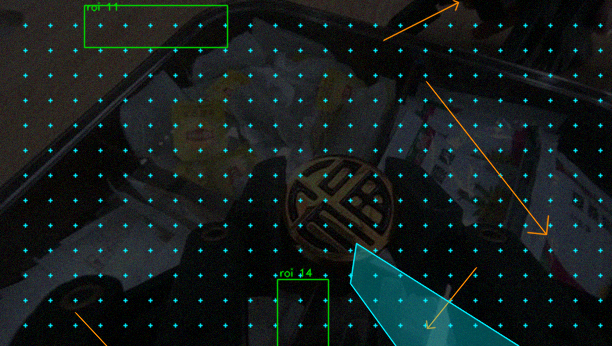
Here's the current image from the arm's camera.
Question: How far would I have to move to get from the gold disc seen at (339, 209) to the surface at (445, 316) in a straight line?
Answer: The direct distance between the gold disc seen at (339, 209) and the surface at (445, 316) works out to 5.9 centimetres.

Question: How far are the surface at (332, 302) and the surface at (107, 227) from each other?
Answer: Straight-line distance, the surface at (332, 302) to the surface at (107, 227): 11.8 centimetres.

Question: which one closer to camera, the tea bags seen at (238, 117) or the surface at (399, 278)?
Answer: Comparing how far the tea bags seen at (238, 117) and the surface at (399, 278) are from the camera, the nearer is the surface at (399, 278).

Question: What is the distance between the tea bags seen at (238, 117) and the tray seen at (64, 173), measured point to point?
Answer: A straight line from the tea bags seen at (238, 117) to the tray seen at (64, 173) would be 8.2 centimetres long.

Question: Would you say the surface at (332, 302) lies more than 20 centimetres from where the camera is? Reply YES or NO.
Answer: NO

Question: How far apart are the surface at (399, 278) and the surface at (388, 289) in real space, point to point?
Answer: The actual distance between the surface at (399, 278) and the surface at (388, 289) is close to 0.5 centimetres.

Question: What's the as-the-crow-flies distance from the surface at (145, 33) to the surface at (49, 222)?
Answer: The estimated distance from the surface at (49, 222) to the surface at (145, 33) is 20.0 centimetres.

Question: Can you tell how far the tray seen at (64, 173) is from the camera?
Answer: The estimated depth of the tray seen at (64, 173) from the camera is 13.9 centimetres.

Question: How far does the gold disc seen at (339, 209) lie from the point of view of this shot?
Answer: Measured from the camera, the gold disc seen at (339, 209) is 8.3 centimetres away.

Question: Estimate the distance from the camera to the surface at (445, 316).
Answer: Along the camera's viewing axis, the surface at (445, 316) is 10.6 centimetres out.

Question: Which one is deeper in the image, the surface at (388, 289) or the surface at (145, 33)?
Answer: Between the surface at (145, 33) and the surface at (388, 289), the greater distance from the camera belongs to the surface at (145, 33).

